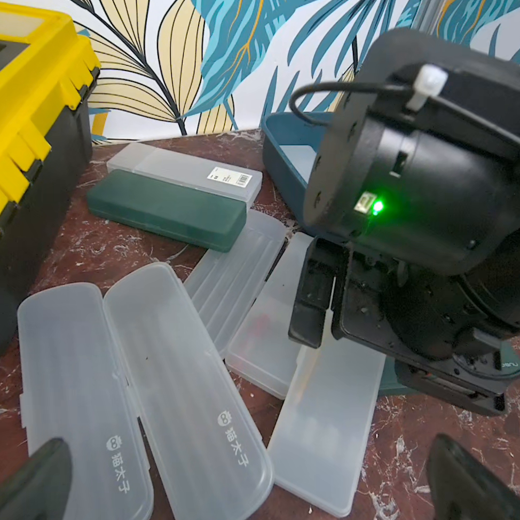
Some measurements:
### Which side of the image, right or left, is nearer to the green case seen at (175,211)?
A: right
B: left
B

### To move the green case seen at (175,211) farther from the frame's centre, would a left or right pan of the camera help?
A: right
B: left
A

